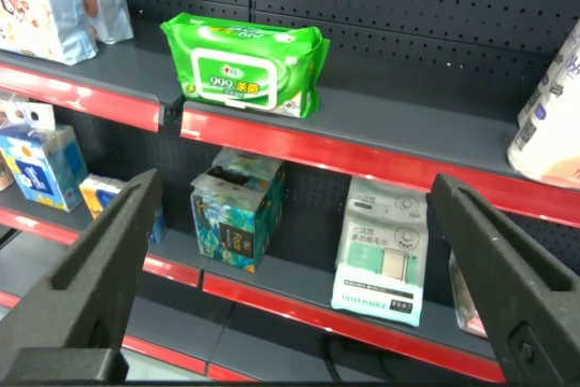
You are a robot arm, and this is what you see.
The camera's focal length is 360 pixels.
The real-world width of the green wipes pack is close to 10.7cm.
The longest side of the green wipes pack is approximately 18.8cm.
